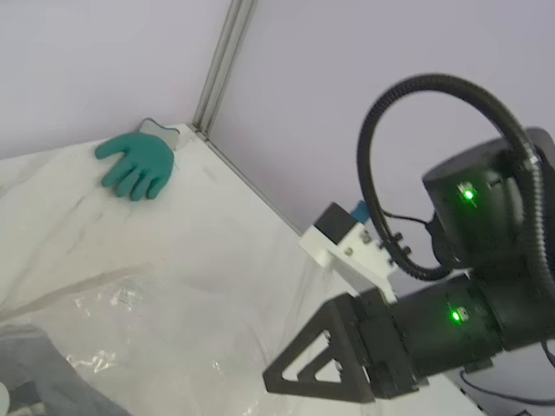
In camera coordinates, the spot at pixel column 231, row 162 has a depth of 91.7 cm.
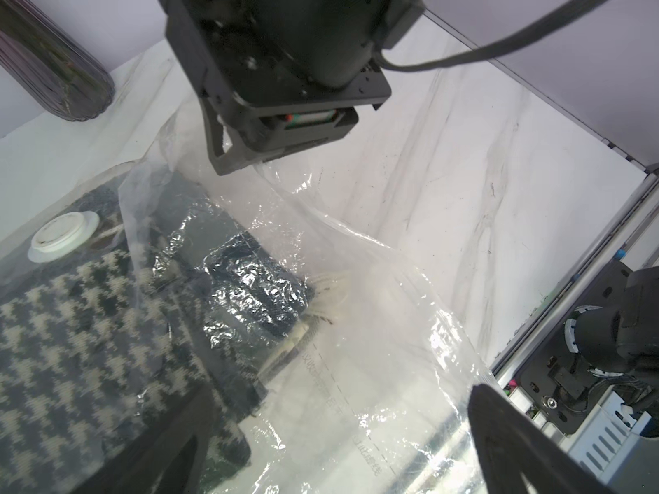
In camera coordinates, the spot at pixel column 608, row 358 has a depth of 26.1 cm.
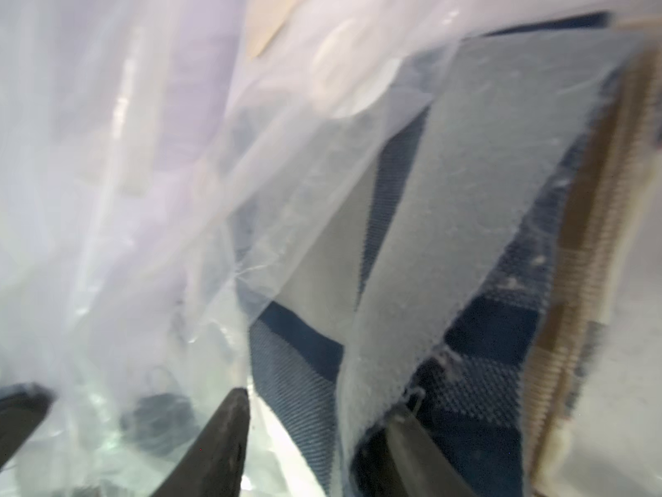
In camera coordinates, the spot at pixel column 315, row 324 has a depth of 18.0 cm.
